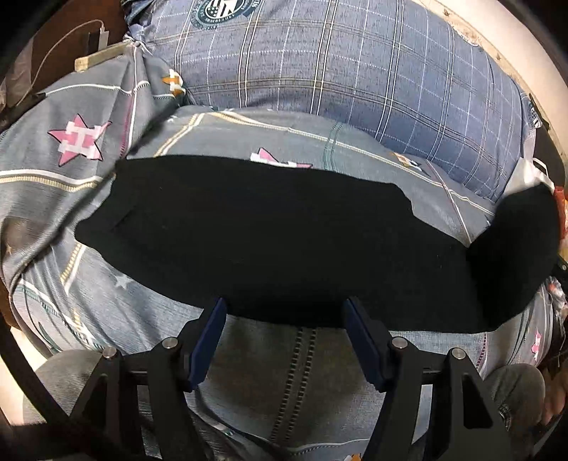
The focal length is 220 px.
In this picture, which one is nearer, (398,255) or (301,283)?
(301,283)

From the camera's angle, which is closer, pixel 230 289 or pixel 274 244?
pixel 230 289

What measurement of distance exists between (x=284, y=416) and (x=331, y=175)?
0.741ft

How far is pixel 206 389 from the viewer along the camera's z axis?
0.386ft

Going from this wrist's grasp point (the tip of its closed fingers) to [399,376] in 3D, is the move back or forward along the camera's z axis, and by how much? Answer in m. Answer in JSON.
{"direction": "back", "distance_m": 0.073}

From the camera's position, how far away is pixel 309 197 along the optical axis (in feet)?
0.66

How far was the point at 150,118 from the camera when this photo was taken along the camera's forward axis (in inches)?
10.25

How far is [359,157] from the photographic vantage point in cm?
30.1

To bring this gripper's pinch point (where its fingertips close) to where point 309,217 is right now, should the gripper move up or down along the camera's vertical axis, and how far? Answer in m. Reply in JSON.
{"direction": "up", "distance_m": 0.057}

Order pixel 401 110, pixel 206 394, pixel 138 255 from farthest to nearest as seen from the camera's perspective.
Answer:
pixel 401 110 → pixel 138 255 → pixel 206 394

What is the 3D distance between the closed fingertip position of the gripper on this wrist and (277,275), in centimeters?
3.1

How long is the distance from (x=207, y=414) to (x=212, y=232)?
140mm

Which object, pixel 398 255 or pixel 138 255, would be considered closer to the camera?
pixel 138 255

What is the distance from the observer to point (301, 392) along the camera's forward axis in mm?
129

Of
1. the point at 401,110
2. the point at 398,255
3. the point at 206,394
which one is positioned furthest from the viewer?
the point at 401,110

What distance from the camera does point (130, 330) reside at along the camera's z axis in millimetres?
120

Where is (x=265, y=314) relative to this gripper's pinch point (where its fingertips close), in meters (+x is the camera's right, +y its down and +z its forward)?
(-0.012, 0.015, 0.019)

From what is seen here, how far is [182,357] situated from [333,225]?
15.8 centimetres

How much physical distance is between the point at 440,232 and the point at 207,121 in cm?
38.1

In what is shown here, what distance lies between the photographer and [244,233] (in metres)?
0.17

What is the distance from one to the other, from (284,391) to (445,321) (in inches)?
6.49

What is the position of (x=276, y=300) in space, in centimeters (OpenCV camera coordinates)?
(-0.5, 4.1, 15.2)

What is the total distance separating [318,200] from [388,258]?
84 millimetres

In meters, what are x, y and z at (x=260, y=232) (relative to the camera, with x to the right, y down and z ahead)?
(-0.018, -0.009, 0.175)

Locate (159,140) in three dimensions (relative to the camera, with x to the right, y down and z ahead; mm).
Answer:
(-190, -158, 270)

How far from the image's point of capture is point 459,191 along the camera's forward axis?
13.45 inches

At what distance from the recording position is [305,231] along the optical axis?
182 mm
